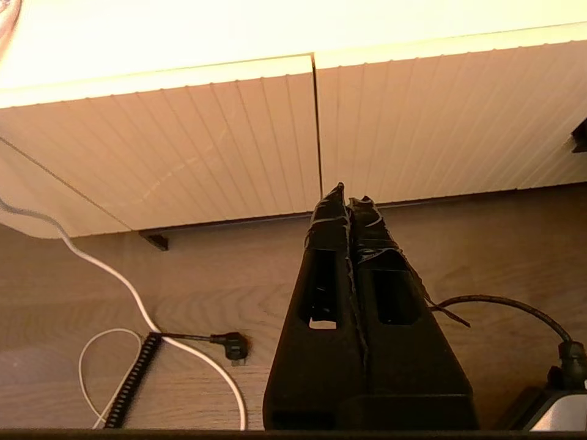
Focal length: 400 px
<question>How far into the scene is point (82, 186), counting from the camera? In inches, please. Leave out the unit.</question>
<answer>19.4</answer>
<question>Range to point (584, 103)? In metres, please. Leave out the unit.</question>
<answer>0.410</answer>
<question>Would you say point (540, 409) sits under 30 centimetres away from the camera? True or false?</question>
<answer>False.</answer>
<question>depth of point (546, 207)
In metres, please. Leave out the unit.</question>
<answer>0.771</answer>
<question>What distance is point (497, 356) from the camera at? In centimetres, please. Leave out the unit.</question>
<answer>68.0</answer>
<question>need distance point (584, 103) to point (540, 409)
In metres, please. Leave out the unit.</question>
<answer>0.376</answer>
